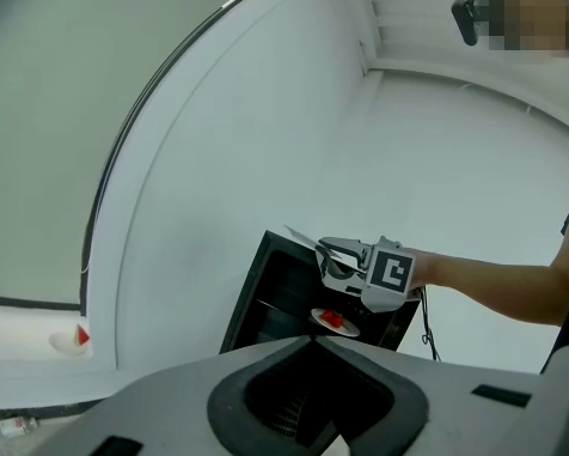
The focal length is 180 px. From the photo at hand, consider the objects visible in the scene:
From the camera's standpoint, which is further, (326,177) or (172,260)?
(326,177)

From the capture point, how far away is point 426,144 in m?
0.939

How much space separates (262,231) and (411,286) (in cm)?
80.6

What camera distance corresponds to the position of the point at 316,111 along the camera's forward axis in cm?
98.2

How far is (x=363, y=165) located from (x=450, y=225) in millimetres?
660

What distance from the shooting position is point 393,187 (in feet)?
3.252

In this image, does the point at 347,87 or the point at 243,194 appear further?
the point at 347,87

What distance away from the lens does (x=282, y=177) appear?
95.4 cm

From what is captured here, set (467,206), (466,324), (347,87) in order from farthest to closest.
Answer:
(347,87) → (467,206) → (466,324)

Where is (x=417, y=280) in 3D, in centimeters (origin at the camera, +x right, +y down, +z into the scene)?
(17.5, 6.7, 19.3)

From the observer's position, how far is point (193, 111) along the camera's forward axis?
54.2 centimetres

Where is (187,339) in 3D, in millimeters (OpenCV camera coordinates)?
(-481, 512, 727)

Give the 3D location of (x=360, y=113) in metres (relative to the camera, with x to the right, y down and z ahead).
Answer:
(0.553, -0.902, 1.210)

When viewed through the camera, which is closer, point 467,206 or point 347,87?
point 467,206

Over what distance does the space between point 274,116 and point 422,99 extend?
1198mm

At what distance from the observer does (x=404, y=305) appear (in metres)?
0.330

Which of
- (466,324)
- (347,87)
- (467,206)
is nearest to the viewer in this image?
(466,324)

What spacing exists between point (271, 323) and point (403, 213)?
932mm

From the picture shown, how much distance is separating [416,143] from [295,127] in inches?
32.00

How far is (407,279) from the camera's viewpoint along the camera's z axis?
0.172 meters

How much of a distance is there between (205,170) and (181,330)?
69.4 cm

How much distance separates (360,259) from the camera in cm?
27.7

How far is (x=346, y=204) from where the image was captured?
1.117m
